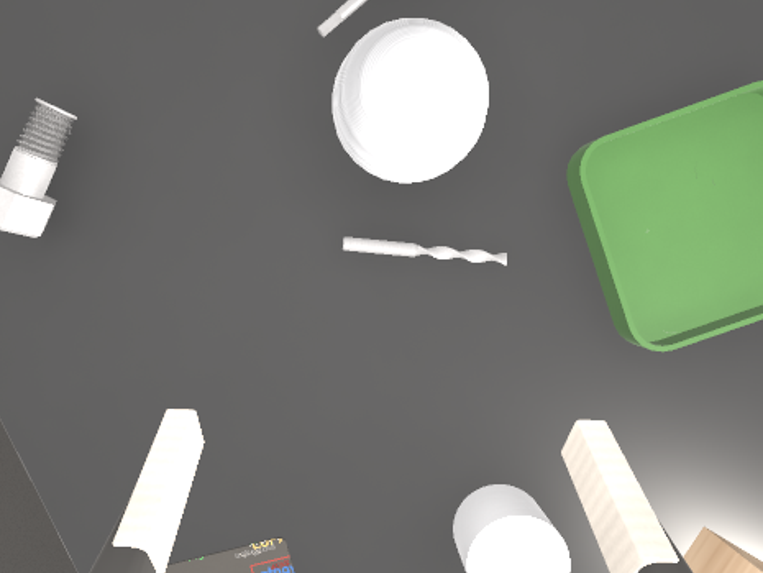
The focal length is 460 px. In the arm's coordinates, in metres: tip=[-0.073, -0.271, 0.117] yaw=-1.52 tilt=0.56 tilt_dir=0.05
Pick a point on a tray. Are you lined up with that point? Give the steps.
Tray: pixel (678, 220)
Spot straight below the gripper: (367, 349)
Error right in the picture ≈ 0.131 m
Error up in the picture ≈ 0.059 m
Picture right, in the arm's axes = (cos(yaw), sin(yaw)) = (cos(-1.52), sin(-1.52)) = (0.051, -0.999)
Picture up, in the arm's axes = (-sin(yaw), cos(yaw)) = (0.999, 0.051)
Move = error right × picture right + error up × picture up = 0.131 × (0.051, -0.999) + 0.059 × (0.999, 0.051) = (0.066, -0.128) m
New position = tip + move = (-0.073, -0.271) + (0.066, -0.128) = (-0.007, -0.399) m
Length of the move = √(0.066² + (-0.128)²) = 0.144 m
Lined up (within 0.02 m)? 0.144 ≥ 0.02, so no
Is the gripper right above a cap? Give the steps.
Cap: pixel (509, 540)
Spot straight below the gripper: (367, 349)
Error right in the picture ≈ 0.058 m
Error up in the picture ≈ -0.070 m
Picture right, in the arm's axes = (cos(yaw), sin(yaw)) = (cos(-1.52), sin(-1.52)) = (0.051, -0.999)
Picture up, in the arm's axes = (-sin(yaw), cos(yaw)) = (0.999, 0.051)
Move = error right × picture right + error up × picture up = 0.058 × (0.051, -0.999) + (-0.070) × (0.999, 0.051) = (-0.067, -0.062) m
New position = tip + move = (-0.073, -0.271) + (-0.067, -0.062) = (-0.140, -0.333) m
Length of the move = √((-0.067)² + (-0.062)²) = 0.091 m
Lined up (within 0.02 m)? 0.091 ≥ 0.02, so no
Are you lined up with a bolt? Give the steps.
Bolt: pixel (25, 178)
Spot straight below the gripper: (367, 349)
Error right in the picture ≈ -0.139 m
Error up in the picture ≈ 0.069 m
Picture right, in the arm's axes = (cos(yaw), sin(yaw)) = (cos(-1.52), sin(-1.52)) = (0.051, -0.999)
Picture up, in the arm's axes = (-sin(yaw), cos(yaw)) = (0.999, 0.051)
Move = error right × picture right + error up × picture up = -0.139 × (0.051, -0.999) + 0.069 × (0.999, 0.051) = (0.062, 0.142) m
New position = tip + move = (-0.073, -0.271) + (0.062, 0.142) = (-0.011, -0.129) m
Length of the move = √(0.062² + 0.142²) = 0.155 m
Lined up (within 0.02 m)? 0.155 ≥ 0.02, so no
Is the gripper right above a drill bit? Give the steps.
Drill bit: pixel (419, 250)
Spot straight below the gripper: (367, 349)
Error right in the picture ≈ 0.021 m
Error up in the picture ≈ 0.044 m
Picture right, in the arm's axes = (cos(yaw), sin(yaw)) = (cos(-1.52), sin(-1.52)) = (0.051, -0.999)
Picture up, in the arm's axes = (-sin(yaw), cos(yaw)) = (0.999, 0.051)
Move = error right × picture right + error up × picture up = 0.021 × (0.051, -0.999) + 0.044 × (0.999, 0.051) = (0.045, -0.019) m
New position = tip + move = (-0.073, -0.271) + (0.045, -0.019) = (-0.028, -0.290) m
Length of the move = √(0.045² + (-0.019)²) = 0.049 m
Lined up (within 0.02 m)? 0.049 ≥ 0.02, so no
